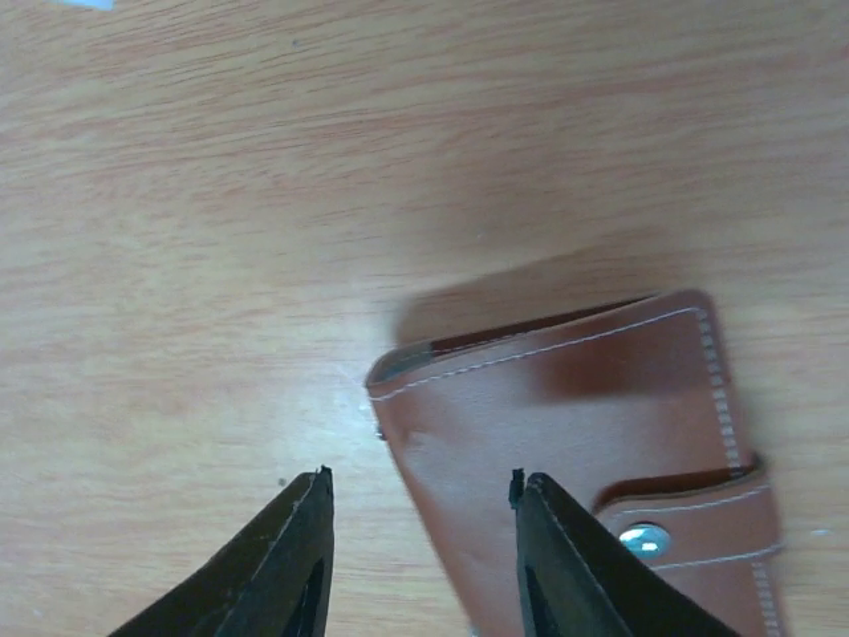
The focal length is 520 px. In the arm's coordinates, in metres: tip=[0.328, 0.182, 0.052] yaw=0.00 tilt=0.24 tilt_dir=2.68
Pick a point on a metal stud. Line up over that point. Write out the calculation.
Metal stud: pixel (644, 538)
Going straight down, the gripper lands at: (450, 420)
Error right in the image: about 0.044 m
Error up in the image: about -0.021 m
Image right, in the arm's axes = (cos(yaw), sin(yaw)) = (cos(0.00), sin(0.00)) = (1.000, 0.000)
Image up, in the arm's axes = (-sin(yaw), cos(yaw)) = (0.000, 1.000)
Move = error right * image right + error up * image up = 0.044 * (1.000, 0.000) + (-0.021) * (0.000, 1.000) = (0.044, -0.021) m
Target = tip + move = (0.328, 0.182) + (0.044, -0.021) = (0.372, 0.161) m
Length of the move = sqrt(0.044^2 + (-0.021)^2) = 0.049 m
Lined up before the move (within 0.02 m)? 0.049 >= 0.02, so no
